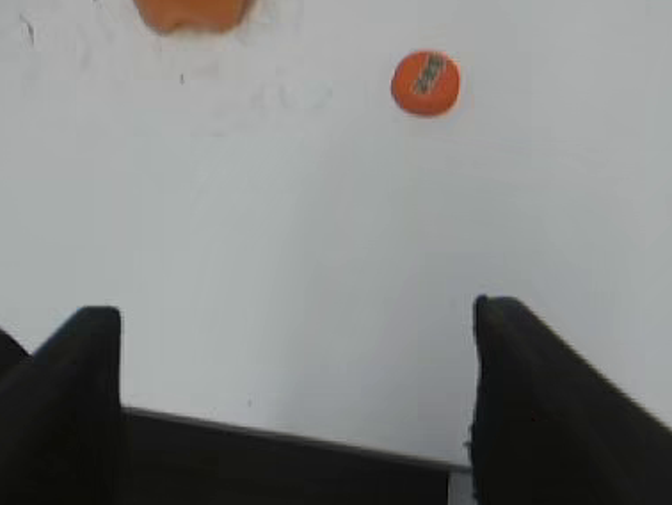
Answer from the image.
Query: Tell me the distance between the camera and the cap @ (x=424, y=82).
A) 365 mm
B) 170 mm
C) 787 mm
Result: A)
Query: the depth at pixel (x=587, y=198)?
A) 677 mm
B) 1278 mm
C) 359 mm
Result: C)
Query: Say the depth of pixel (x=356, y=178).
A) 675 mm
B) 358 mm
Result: B)
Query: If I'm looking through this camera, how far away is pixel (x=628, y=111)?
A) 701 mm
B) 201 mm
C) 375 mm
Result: C)
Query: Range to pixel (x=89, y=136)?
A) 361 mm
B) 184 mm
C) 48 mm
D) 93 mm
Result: A)
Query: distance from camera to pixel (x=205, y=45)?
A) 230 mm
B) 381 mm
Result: B)
